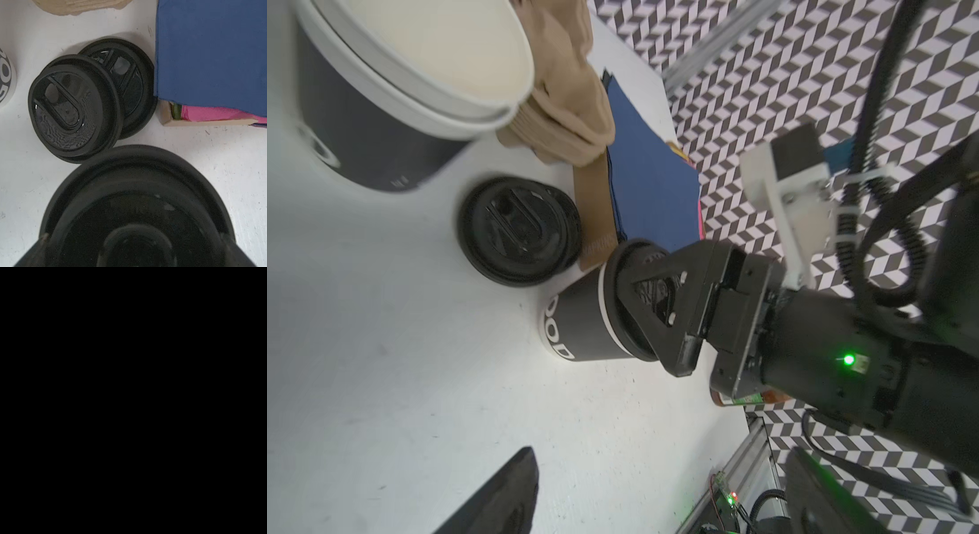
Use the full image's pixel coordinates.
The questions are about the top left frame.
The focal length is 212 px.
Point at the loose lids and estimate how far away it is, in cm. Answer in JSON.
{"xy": [73, 105], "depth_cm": 18.0}
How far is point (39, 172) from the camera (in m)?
0.208
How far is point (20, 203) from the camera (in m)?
0.208
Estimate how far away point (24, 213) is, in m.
0.208
